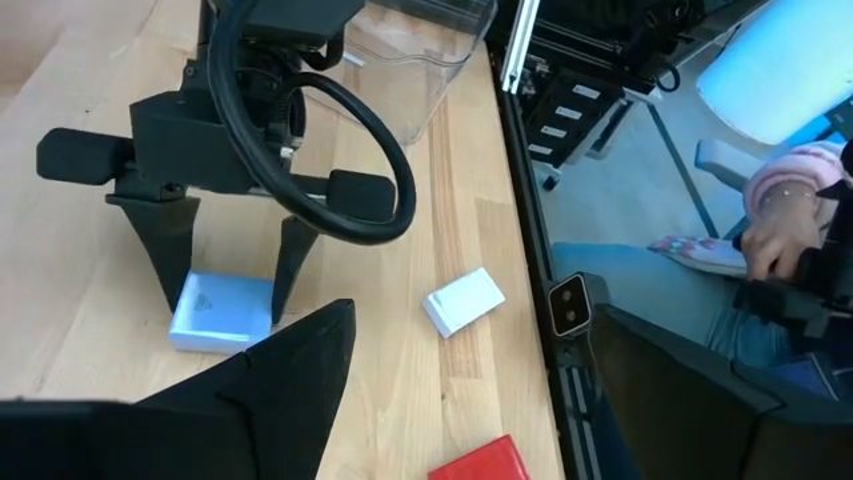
Would you say the red plug block near (481, 460) sits to the left of the claw? Return a boolean.

False

In the image, is the white block near (457, 304) up or down from the red plug block near (481, 460)?

up

